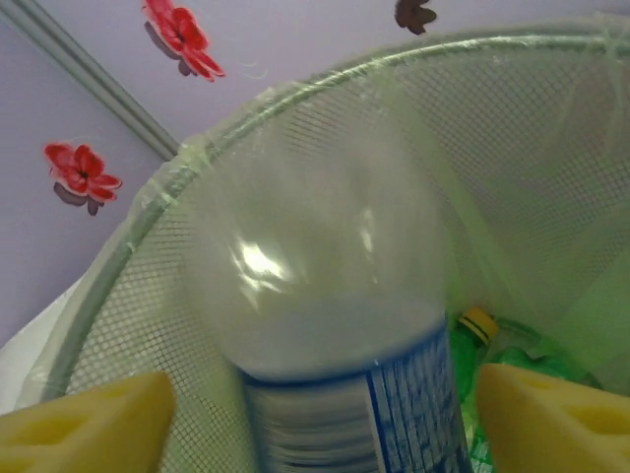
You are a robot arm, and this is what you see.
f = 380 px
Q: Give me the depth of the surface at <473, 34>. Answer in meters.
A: 0.150
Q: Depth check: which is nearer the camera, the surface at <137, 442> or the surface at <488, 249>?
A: surface at <137, 442>
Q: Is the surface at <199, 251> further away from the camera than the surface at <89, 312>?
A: yes
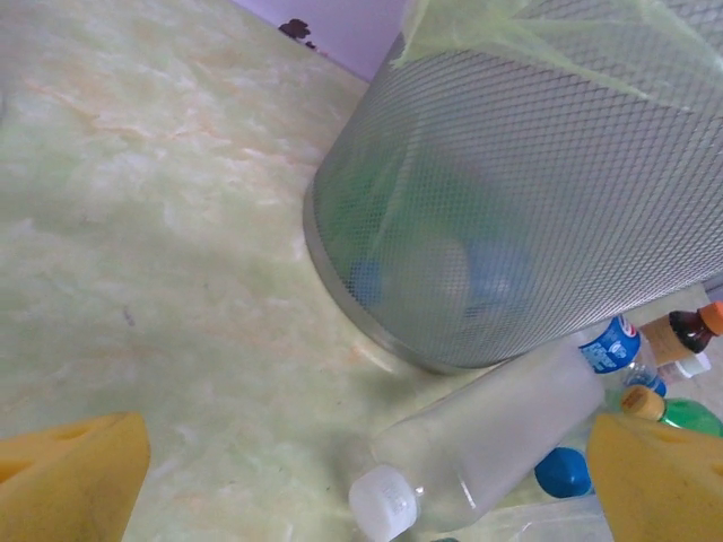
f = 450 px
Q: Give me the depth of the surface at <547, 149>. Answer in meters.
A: 0.181
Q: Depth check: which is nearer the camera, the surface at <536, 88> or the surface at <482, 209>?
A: surface at <536, 88>
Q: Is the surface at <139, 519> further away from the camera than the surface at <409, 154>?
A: no
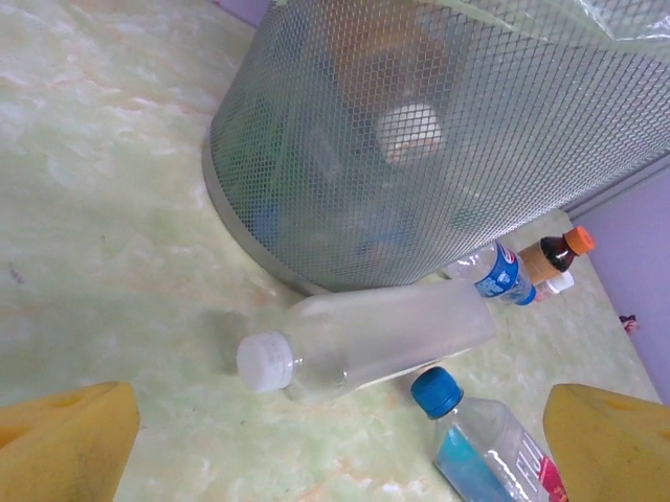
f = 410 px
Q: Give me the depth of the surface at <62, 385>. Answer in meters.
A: 0.186
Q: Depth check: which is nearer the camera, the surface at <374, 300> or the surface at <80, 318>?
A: surface at <80, 318>
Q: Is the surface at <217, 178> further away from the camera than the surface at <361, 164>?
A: yes
